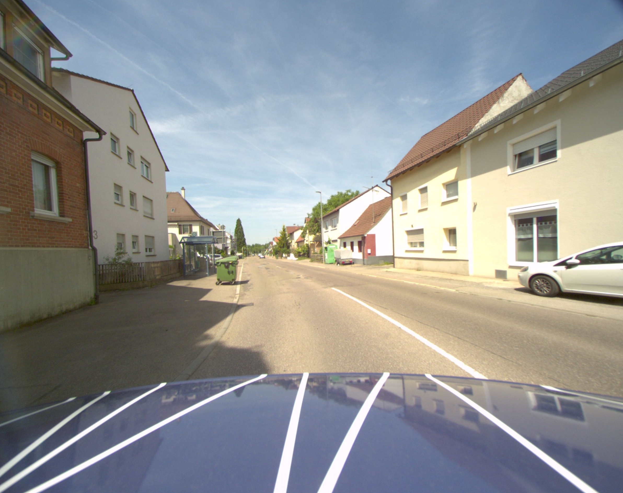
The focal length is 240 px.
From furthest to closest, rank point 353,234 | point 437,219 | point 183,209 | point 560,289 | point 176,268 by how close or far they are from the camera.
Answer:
point 183,209, point 353,234, point 176,268, point 437,219, point 560,289

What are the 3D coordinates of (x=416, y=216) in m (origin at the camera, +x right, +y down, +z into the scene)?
(6.38, -1.79, 14.70)

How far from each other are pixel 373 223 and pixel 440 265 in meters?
9.91

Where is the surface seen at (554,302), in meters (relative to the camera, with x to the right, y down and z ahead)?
(6.57, 1.51, 6.54)

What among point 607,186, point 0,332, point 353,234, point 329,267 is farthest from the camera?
point 353,234

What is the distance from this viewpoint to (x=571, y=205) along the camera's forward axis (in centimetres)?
768

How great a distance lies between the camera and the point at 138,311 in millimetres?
7072

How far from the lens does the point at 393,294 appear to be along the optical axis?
8.07 m

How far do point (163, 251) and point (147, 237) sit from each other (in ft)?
9.08

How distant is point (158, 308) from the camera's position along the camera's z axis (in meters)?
7.33

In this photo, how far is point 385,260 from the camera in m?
21.7

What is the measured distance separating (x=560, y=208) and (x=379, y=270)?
9819 millimetres

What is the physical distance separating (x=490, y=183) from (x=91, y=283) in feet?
49.4

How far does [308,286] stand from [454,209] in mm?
8162

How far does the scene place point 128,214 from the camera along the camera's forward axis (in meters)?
13.6

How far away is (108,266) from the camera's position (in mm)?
11370

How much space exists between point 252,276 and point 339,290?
9.76m

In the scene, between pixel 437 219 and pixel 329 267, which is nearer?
pixel 437 219

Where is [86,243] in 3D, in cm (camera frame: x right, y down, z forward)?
(-684, -7, 708)

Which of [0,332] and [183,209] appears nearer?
[0,332]

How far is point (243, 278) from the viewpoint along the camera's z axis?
16262 millimetres

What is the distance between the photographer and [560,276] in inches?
251

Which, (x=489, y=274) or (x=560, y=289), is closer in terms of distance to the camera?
(x=560, y=289)
